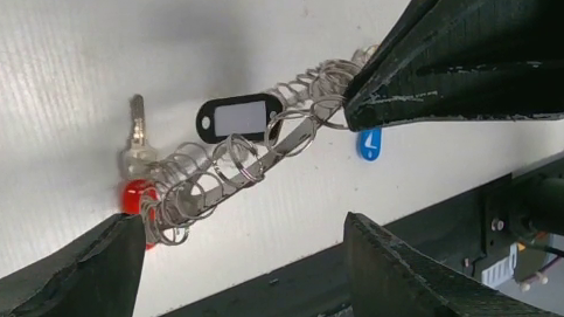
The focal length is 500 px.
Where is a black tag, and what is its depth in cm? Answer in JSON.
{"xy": [235, 119], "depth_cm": 25.0}
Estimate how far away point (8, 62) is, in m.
0.280
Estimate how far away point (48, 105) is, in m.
0.294
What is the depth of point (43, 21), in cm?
28.7
